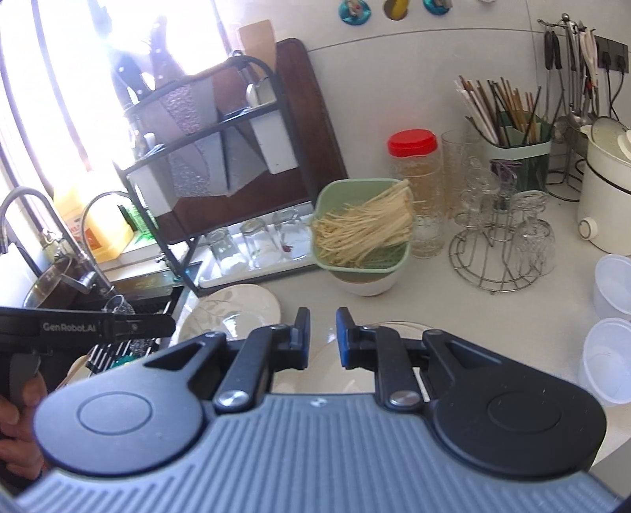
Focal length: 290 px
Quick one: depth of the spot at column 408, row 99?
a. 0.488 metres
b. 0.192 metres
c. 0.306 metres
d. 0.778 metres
a
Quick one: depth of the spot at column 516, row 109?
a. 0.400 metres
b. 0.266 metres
a
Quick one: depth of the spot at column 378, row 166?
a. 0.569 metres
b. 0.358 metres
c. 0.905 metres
a
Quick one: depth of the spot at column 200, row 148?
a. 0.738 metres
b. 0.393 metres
b
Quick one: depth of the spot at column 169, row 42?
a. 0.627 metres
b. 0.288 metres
b
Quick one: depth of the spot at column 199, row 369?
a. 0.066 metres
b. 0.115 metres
a
